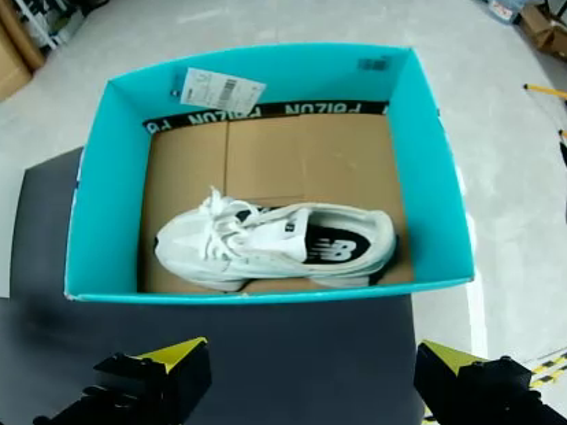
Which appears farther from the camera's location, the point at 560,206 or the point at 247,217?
the point at 560,206

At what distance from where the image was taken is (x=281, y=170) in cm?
42.0

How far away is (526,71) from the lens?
142.1 cm

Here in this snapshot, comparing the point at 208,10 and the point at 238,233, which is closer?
the point at 238,233

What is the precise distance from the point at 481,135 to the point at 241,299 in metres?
1.60

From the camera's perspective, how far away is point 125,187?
37.5 centimetres

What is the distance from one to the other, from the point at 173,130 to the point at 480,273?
1.29 metres

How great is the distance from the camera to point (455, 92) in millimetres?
1376

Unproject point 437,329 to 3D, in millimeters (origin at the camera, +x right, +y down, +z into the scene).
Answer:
(637, 481, 1014)

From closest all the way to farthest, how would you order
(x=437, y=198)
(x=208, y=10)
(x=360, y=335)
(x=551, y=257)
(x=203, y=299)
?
(x=203, y=299)
(x=437, y=198)
(x=360, y=335)
(x=551, y=257)
(x=208, y=10)

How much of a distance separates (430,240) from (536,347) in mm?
1374

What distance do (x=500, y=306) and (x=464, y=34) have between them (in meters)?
1.90

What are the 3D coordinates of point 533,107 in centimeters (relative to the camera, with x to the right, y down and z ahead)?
(163.1, -77.6, 131.5)

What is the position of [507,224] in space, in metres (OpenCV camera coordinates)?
(1.090, 0.029, 1.116)

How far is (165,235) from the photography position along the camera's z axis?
342 millimetres

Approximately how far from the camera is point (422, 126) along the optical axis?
29.9 cm

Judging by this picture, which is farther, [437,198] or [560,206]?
[560,206]

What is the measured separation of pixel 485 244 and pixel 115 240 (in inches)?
54.51

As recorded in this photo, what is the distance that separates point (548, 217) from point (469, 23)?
164.2 centimetres

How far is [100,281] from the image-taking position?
0.973 feet

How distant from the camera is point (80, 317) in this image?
0.38 meters

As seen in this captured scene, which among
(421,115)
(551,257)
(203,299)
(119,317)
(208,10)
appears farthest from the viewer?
(208,10)

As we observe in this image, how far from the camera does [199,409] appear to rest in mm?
326
